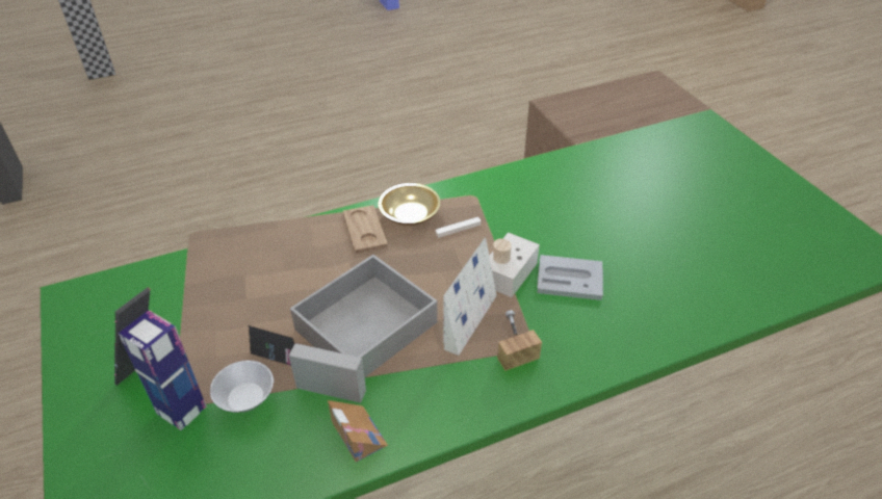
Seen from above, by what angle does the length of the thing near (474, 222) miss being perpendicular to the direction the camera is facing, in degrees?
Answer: 24
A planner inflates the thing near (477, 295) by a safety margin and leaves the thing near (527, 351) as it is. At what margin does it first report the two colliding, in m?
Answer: 0.054
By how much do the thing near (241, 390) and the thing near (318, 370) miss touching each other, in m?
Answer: 0.028
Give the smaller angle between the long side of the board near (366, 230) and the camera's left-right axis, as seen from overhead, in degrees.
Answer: 74
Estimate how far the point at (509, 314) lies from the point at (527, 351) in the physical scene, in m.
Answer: 0.090
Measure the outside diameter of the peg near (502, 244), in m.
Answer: 0.029
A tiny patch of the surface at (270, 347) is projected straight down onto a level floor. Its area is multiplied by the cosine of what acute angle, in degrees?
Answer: 76
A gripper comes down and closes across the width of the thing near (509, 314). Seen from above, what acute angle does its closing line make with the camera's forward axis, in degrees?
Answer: 82
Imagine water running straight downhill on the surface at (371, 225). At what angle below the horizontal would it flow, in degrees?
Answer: 0
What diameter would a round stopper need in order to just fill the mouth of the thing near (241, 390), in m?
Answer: 0.082
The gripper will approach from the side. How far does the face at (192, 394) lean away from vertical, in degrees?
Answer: 0
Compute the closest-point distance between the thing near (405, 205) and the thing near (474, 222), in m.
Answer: 0.023
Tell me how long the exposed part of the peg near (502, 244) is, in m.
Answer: 0.029
